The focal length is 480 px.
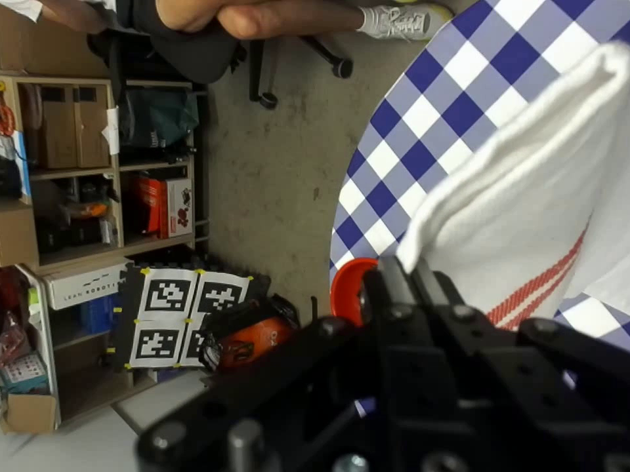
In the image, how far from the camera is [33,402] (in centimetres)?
189.2

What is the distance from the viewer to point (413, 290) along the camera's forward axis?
5.75 inches

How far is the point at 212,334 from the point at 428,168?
1.475 m

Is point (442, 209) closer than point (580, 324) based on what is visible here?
Yes

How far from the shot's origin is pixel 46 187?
2.041 metres

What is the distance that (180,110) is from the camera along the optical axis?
2.144 meters

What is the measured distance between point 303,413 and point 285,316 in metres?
2.003

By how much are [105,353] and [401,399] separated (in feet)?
8.382

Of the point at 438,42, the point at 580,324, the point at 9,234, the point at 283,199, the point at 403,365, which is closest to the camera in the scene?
the point at 403,365

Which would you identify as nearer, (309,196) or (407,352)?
(407,352)

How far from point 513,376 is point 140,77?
6.781 feet

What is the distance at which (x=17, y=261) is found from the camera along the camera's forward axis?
179.6 cm

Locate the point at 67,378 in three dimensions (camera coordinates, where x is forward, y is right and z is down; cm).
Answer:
(233.3, -120.0, 69.4)

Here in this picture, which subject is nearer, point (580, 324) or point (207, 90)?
point (580, 324)

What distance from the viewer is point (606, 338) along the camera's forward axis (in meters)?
0.561

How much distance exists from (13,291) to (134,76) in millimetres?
979

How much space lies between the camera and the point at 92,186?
212.7cm

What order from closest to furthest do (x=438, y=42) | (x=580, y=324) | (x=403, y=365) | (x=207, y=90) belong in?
(x=403, y=365), (x=580, y=324), (x=438, y=42), (x=207, y=90)

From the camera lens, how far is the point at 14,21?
1.798 metres

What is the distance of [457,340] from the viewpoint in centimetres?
11.9

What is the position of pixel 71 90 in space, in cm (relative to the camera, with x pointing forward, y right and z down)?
(191.1, -96.7, -58.2)

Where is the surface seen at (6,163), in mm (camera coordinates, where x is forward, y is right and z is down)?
(1804, -1158, -273)

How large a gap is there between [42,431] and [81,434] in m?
0.172
